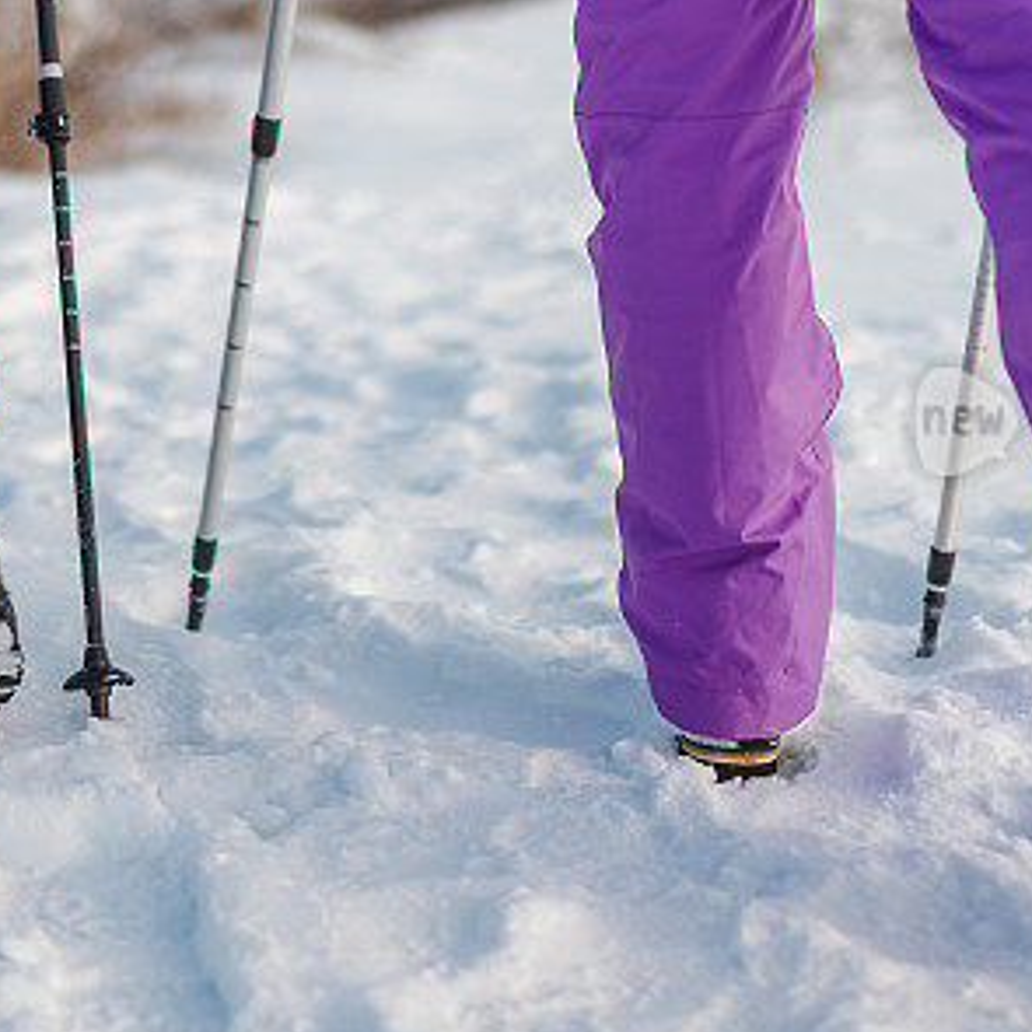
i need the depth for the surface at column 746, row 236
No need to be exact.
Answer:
~156 centimetres
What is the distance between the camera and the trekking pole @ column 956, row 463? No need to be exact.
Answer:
~190 centimetres
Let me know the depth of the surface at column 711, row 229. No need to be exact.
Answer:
~156 centimetres
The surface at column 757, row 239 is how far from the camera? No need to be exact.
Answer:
~157 centimetres
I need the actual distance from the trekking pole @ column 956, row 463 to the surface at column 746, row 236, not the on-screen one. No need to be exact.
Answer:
~44 centimetres
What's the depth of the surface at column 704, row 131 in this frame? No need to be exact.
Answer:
~155 centimetres
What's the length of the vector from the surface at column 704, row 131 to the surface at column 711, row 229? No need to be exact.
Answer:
~6 centimetres
